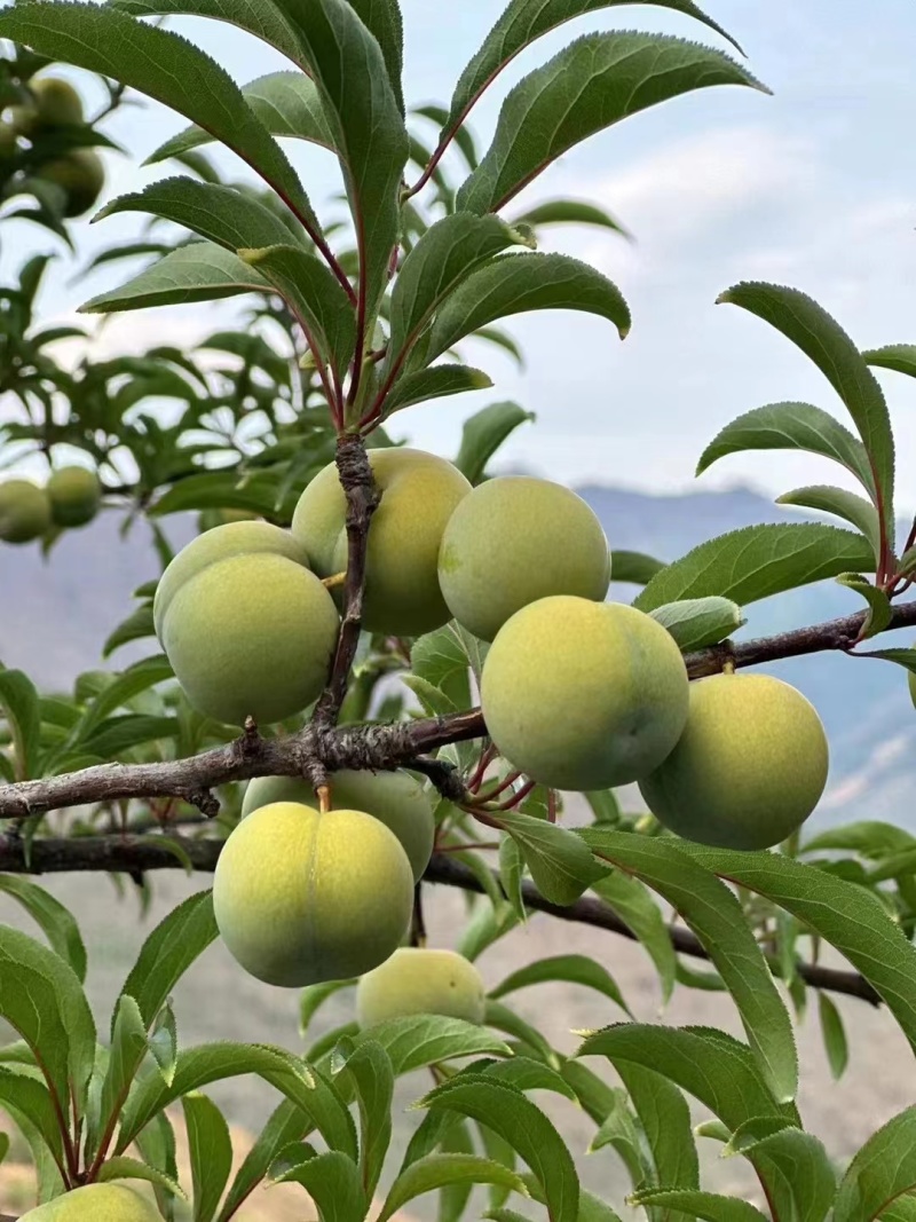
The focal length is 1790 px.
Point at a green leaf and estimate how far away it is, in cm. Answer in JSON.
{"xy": [587, 103], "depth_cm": 38.6}
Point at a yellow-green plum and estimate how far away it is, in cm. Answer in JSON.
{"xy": [584, 693], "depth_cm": 36.0}
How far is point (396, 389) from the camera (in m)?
0.406
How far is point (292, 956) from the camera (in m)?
0.378
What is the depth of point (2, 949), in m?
0.438
